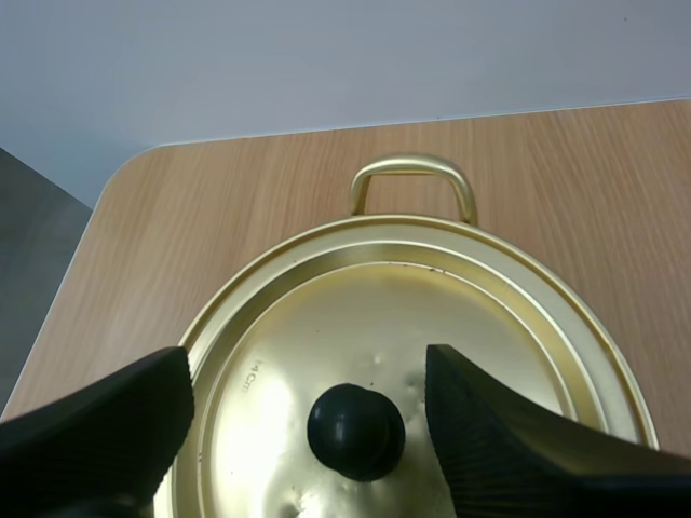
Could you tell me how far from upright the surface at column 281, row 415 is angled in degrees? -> around 82 degrees
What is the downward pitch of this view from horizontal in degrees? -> around 59 degrees
